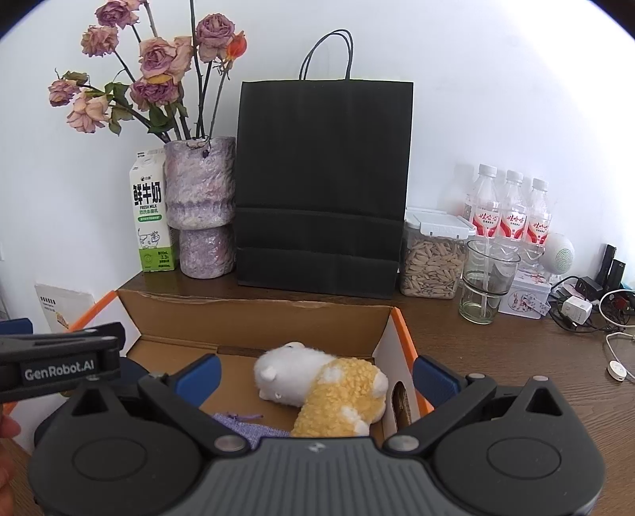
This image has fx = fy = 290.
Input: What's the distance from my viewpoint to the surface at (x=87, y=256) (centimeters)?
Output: Roughly 64.7 centimeters from the viewpoint.
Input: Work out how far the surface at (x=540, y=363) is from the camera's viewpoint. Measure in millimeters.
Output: 302 millimeters or so.
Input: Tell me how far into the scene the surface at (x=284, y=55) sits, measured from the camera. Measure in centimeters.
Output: Close to 39.2 centimeters.
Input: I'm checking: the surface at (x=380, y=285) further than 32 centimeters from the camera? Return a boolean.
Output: true
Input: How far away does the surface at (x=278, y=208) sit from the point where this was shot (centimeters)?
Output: The camera is 41.9 centimeters from the surface at (x=278, y=208).
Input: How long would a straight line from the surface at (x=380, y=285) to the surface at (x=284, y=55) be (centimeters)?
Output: That's roughly 42.9 centimeters.
